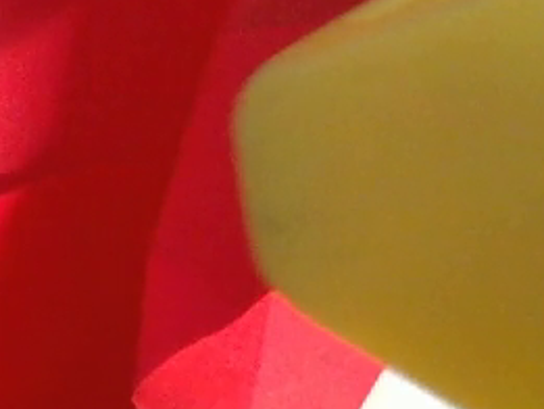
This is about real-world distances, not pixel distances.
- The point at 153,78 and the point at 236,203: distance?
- 18 millimeters
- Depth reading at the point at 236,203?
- 91 millimeters
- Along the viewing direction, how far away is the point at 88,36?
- 76 millimeters
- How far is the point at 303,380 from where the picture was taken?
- 108 millimeters
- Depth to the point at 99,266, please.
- 82 millimeters
